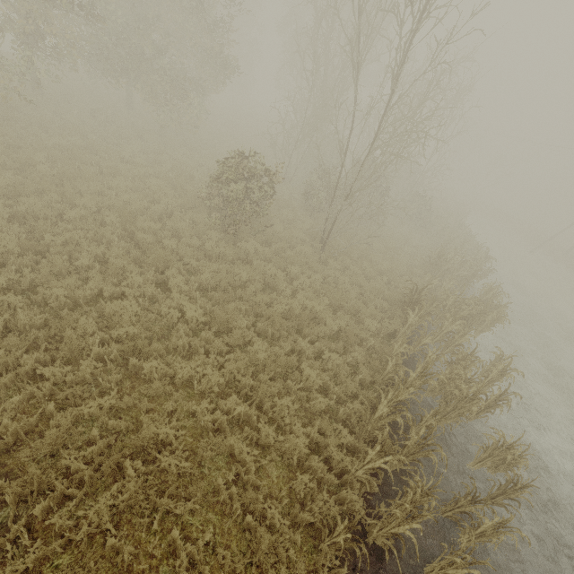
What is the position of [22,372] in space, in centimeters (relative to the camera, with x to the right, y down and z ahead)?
(-466, 151, 506)

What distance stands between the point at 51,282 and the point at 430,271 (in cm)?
1668

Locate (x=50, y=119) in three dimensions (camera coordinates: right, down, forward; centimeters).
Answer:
(-1159, -820, 1408)

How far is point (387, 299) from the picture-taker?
1193 cm

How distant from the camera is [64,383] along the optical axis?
5.41 m

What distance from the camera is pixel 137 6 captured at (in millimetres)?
16734

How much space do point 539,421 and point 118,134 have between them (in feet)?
75.4

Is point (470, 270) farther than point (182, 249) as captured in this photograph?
Yes

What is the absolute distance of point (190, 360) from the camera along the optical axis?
21.2ft

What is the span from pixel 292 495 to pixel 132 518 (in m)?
2.66

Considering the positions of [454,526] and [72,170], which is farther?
[72,170]

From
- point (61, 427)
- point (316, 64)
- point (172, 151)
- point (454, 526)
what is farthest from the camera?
point (172, 151)

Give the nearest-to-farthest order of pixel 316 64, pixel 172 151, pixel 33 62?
pixel 33 62
pixel 316 64
pixel 172 151

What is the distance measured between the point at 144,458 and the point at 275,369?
10.5 feet

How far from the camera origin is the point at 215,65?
667 inches

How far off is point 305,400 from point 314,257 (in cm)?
652

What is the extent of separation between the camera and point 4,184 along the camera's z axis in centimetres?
855

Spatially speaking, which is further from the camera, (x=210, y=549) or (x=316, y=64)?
(x=316, y=64)

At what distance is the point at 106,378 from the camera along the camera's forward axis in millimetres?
5570

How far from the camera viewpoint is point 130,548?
3.87 meters

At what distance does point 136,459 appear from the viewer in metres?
4.89

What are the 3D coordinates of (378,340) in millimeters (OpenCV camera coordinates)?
(3016, 1768, 9508)
